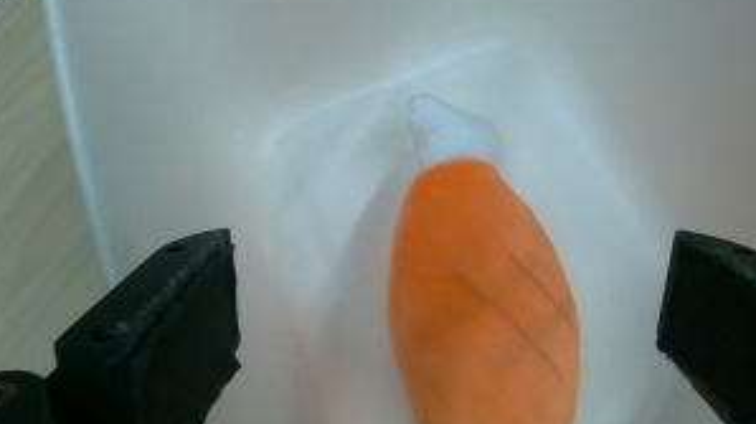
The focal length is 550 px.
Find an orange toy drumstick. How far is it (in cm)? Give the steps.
Position in the image: (485, 313)
Edge pixels: (389, 312), (577, 312)
Apparent size = 577 - 389 = 188 px
Physical size: about 7.5 cm
Depth = focal length * physical size / apparent size = 550 * 7.5 / 188 = 21.9 cm
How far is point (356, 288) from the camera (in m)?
0.250
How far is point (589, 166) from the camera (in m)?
0.265
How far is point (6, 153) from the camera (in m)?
0.268
